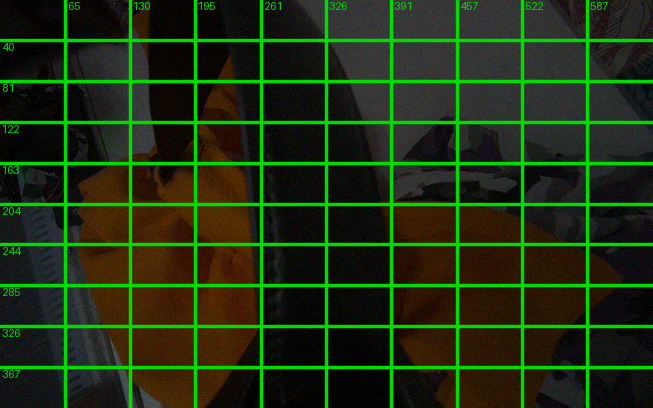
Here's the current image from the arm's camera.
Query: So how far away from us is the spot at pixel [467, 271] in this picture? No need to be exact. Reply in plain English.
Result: The camera is 22 centimetres from the spot at pixel [467, 271].
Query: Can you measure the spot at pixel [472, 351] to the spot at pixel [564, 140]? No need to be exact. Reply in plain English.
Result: Just about 31 centimetres.
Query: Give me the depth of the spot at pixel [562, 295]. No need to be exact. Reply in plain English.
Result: About 21 centimetres from the camera.
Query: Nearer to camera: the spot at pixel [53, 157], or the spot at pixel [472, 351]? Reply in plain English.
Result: The spot at pixel [472, 351] is closer.
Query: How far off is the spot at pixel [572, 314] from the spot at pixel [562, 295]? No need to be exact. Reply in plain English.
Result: Around 2 centimetres.
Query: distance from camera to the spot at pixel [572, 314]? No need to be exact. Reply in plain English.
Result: 21 centimetres.
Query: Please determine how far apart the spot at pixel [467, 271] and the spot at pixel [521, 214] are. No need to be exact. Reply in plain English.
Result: ~8 centimetres
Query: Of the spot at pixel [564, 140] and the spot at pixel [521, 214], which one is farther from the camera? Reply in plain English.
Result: The farther one is the spot at pixel [564, 140].
